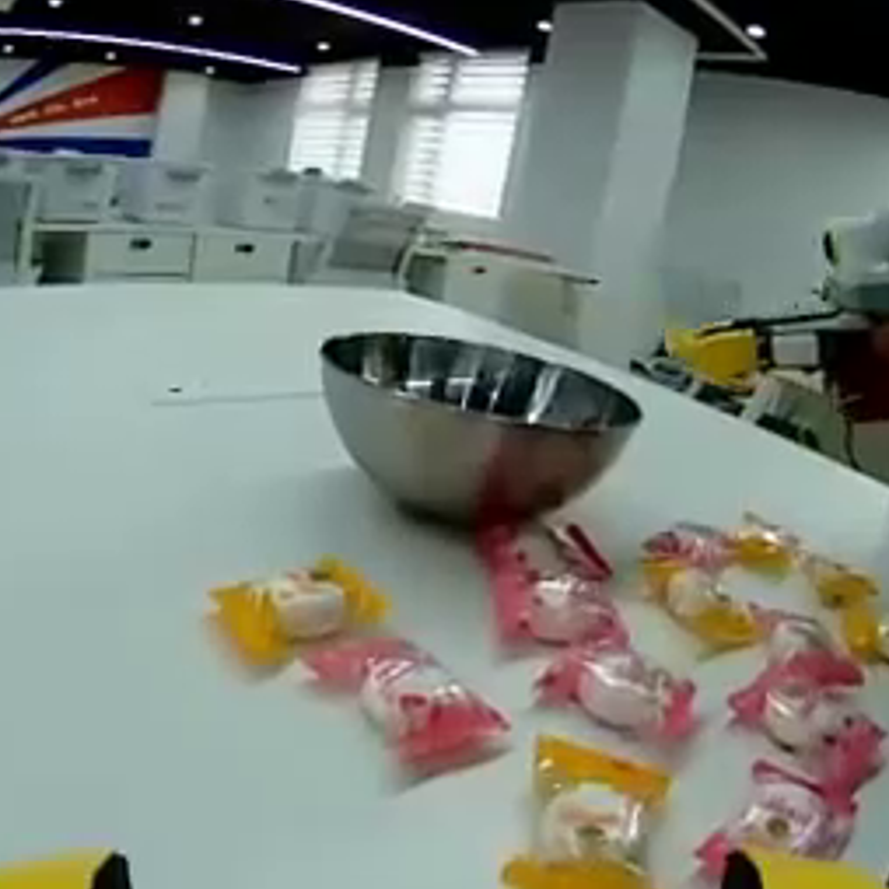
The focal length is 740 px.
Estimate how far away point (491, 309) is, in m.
3.38
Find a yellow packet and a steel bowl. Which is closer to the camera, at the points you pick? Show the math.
Yellow packet: pixel (582, 873), depth ≈ 20.1 cm
Steel bowl: pixel (481, 435), depth ≈ 36.5 cm
Comparison: 20.1 < 36.5
Answer: yellow packet
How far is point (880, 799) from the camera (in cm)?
26.3
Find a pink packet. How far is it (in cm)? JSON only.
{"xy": [442, 726], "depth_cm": 25.6}
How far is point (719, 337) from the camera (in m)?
0.45
